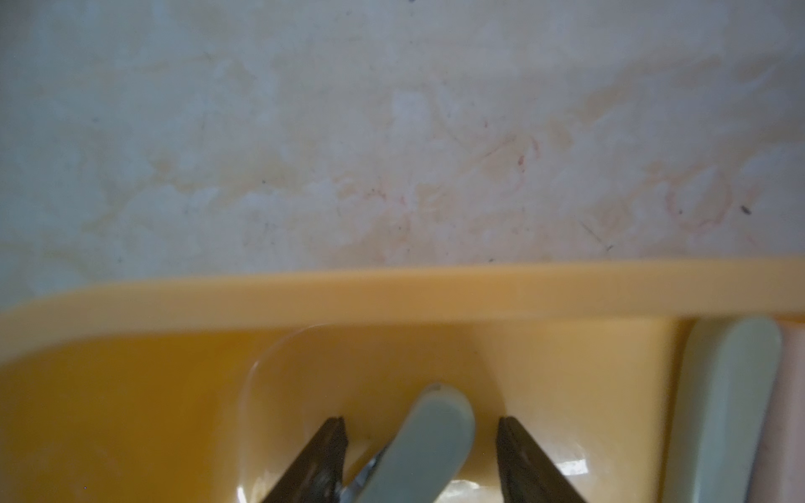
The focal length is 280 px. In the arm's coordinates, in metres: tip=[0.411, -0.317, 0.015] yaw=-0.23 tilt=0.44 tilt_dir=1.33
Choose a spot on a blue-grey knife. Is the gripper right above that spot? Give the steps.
Blue-grey knife: pixel (430, 453)
Going straight down, the gripper lands at: (407, 418)
Gap right in the picture: about 0.007 m
Gap up in the picture: about -0.002 m
Picture right, in the arm's axes = (cos(yaw), sin(yaw)) = (cos(-0.23), sin(-0.23)) = (0.974, -0.228)
Picture up, in the arm's axes = (-sin(yaw), cos(yaw)) = (0.228, 0.974)
Move = gap right * picture right + gap up * picture up = 0.007 * (0.974, -0.228) + (-0.002) * (0.228, 0.974) = (0.006, -0.004) m
Target = tip + move = (0.411, -0.317) + (0.006, -0.004) = (0.417, -0.321) m
Length of the move = sqrt(0.006^2 + (-0.004)^2) = 0.007 m
Lined up (within 0.02 m)? 0.007 < 0.02, so yes
